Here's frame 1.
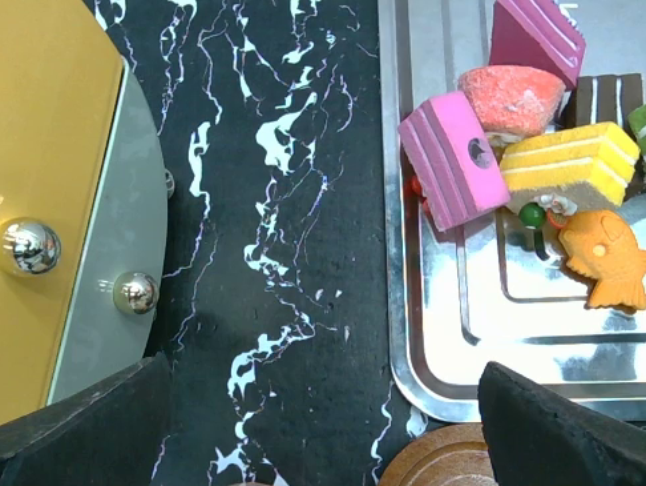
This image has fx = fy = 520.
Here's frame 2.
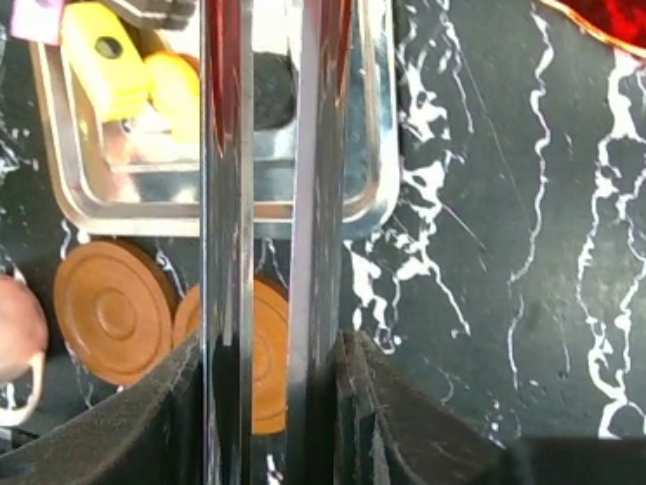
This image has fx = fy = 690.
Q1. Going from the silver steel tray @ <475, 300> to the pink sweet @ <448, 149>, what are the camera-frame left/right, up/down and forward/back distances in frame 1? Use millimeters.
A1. left 22, up 77, back 29

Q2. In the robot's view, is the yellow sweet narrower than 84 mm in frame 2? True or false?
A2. true

